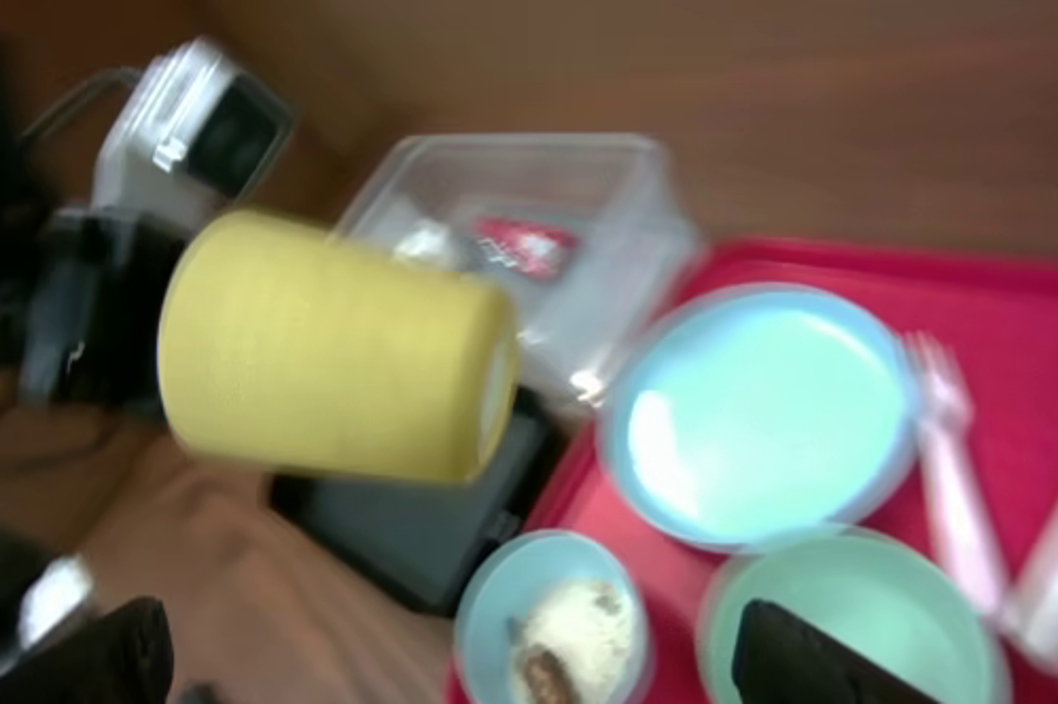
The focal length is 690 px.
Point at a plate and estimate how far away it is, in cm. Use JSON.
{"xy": [764, 395], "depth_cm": 44.5}
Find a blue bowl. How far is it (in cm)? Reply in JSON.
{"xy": [548, 558], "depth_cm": 45.4}
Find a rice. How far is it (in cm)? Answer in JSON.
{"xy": [579, 622], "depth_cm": 43.7}
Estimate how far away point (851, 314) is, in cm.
42.1
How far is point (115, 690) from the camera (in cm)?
7.9
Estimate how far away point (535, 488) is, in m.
0.505
